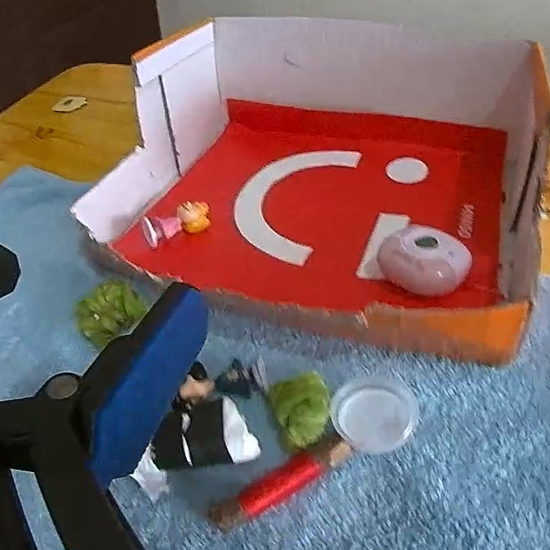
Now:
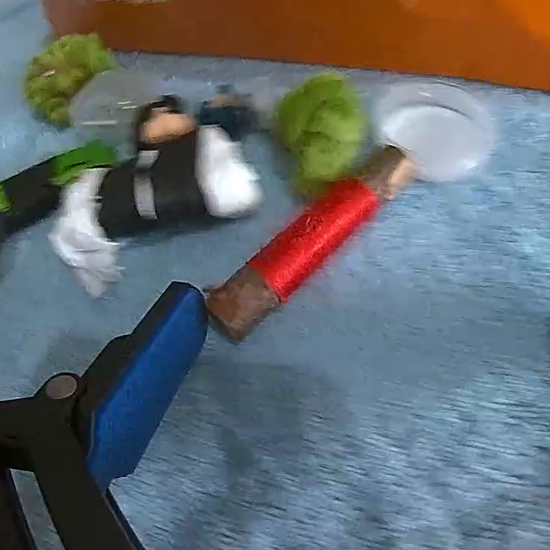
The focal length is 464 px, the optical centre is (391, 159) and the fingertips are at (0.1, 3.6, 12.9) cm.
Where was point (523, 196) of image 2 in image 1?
[440, 458]
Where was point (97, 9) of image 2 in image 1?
[129, 267]
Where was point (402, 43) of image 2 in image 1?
[364, 335]
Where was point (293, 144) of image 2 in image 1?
[281, 422]
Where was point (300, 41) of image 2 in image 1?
[289, 322]
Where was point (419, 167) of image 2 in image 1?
[357, 448]
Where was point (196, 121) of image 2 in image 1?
[217, 386]
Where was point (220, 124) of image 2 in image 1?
[234, 392]
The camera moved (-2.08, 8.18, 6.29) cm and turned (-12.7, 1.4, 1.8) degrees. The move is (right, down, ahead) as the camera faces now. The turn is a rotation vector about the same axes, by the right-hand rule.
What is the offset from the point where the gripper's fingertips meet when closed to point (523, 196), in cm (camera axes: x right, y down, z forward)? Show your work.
In image 1: (440, 458)
Lens distortion: too large to triangulate
Estimated depth: about 14.4 cm
Right of the camera = (x - centre x) * depth / focal length = (523 - 391) * 14.4 / 464 = 4.1 cm
Down from the camera = (y - centre y) * depth / focal length = (196 - 159) * 14.4 / 464 = 1.1 cm
From the fingertips = (right, down, depth) - fingertips = (4.1, 1.1, 14.4) - (0.1, 3.6, 12.9) = (4.0, -2.5, 1.5) cm
Would the fingertips close on that exact spot? no
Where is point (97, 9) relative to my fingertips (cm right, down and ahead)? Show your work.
In image 1: (129, 267)
Lens distortion: too large to triangulate
Estimated depth: about 17.2 cm
Right of the camera: about -13.4 cm
Down from the camera: about -6.8 cm
From the fingertips = (right, down, depth) - fingertips = (-13.4, -6.8, 17.2) - (0.1, 3.6, 12.9) = (-13.5, -10.4, 4.3) cm
Would the fingertips close on that exact spot? no
